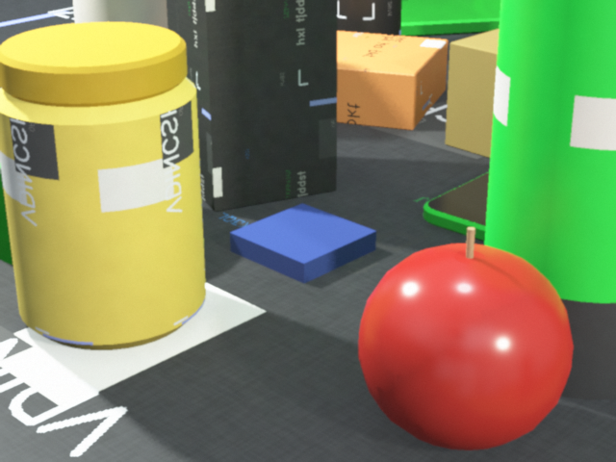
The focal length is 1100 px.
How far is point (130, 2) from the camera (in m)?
0.626
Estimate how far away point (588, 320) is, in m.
0.389
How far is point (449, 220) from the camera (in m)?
0.537
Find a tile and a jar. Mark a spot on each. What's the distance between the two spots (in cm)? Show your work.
Tile: at (303, 243), depth ≈ 50.5 cm
Jar: at (102, 183), depth ≈ 40.1 cm
Offset across the image ≈ 7.7 cm
Depth offset = 50.5 - 40.1 = 10.4 cm
Distance = sqrt(offset across the image^2 + depth offset^2) = sqrt(7.7^2 + 10.4^2) = 12.9 cm
